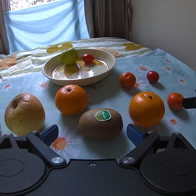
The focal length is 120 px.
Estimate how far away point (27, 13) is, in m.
1.071
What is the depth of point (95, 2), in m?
1.099
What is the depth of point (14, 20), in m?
1.052
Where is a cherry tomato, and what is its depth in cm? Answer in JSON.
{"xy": [88, 58], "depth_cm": 34.0}
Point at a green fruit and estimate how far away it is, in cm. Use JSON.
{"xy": [69, 56], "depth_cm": 32.2}
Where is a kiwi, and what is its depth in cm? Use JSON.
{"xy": [100, 125], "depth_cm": 15.4}
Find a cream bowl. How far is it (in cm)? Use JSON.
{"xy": [56, 79], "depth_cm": 24.3}
